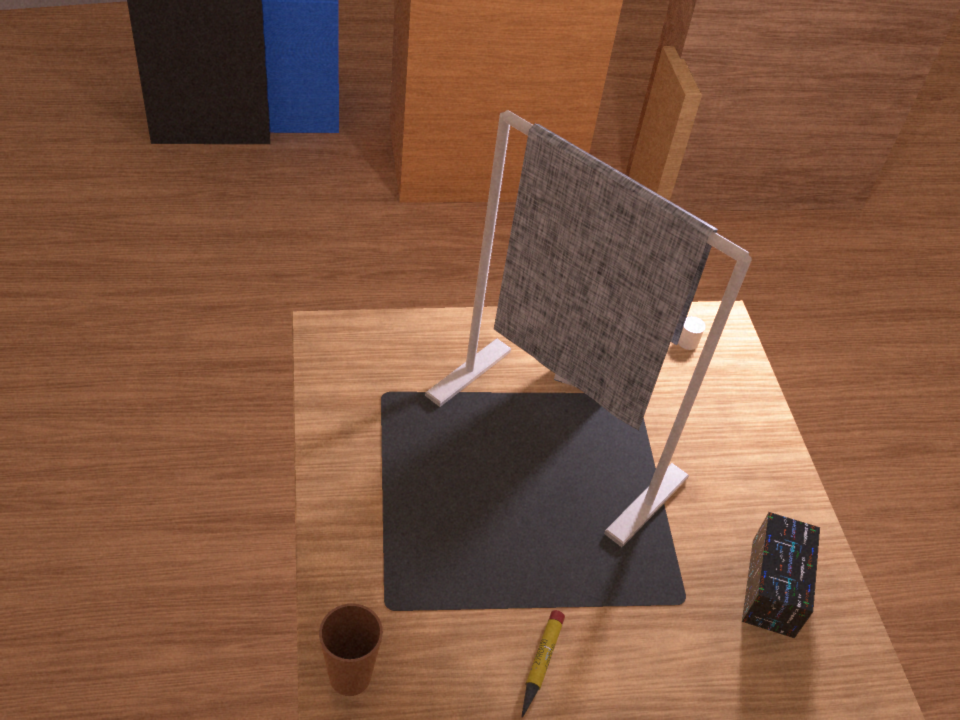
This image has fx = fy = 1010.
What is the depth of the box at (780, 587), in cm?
128.5
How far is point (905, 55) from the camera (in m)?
2.934
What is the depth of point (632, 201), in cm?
110.6
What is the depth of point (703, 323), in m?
1.592
